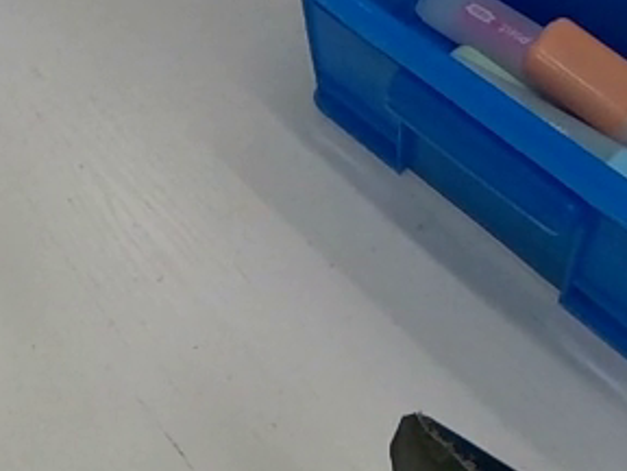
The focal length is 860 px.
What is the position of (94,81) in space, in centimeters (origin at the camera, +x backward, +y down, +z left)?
(-39.9, -7.1, 10.2)

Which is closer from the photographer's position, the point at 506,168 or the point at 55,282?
the point at 506,168

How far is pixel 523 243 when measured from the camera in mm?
323

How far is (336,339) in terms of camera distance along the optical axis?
32.5 centimetres

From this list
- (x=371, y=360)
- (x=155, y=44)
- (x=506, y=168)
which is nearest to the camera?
(x=506, y=168)

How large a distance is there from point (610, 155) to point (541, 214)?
0.181 ft

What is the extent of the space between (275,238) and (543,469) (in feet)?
0.439

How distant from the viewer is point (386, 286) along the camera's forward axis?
334 mm

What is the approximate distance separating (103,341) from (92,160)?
0.291 feet

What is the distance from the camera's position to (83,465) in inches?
12.15

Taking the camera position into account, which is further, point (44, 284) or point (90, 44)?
point (90, 44)

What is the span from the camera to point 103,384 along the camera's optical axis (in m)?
0.324

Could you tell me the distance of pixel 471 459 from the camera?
120 millimetres

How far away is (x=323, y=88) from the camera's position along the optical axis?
36.4 centimetres

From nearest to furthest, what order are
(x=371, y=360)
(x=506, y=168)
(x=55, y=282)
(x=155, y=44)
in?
(x=506, y=168)
(x=371, y=360)
(x=55, y=282)
(x=155, y=44)

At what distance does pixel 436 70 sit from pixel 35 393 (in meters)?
0.191

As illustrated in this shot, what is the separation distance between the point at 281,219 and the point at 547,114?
0.348ft

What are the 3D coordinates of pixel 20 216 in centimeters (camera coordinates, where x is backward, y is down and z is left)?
(-36.7, -0.9, 12.9)

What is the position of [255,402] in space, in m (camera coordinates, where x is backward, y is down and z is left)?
(-0.315, 0.062, 0.022)

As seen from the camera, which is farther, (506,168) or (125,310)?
(125,310)

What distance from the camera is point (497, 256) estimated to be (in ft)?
1.103

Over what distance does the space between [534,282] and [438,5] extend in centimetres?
12.3

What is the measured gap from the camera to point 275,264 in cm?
34.3
